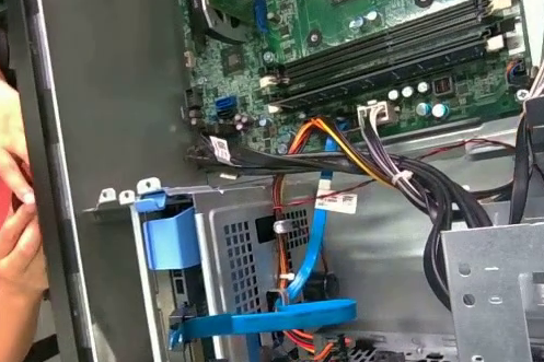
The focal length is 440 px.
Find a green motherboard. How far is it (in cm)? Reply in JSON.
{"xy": [340, 18], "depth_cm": 30.0}
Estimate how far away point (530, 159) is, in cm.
19.6
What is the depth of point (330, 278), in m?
0.31
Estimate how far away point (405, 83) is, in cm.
27.5
